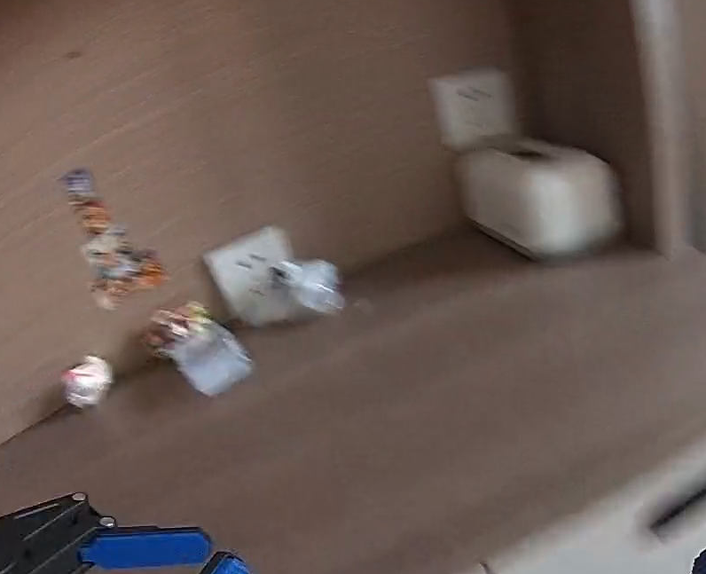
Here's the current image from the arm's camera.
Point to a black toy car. Black toy car not visible
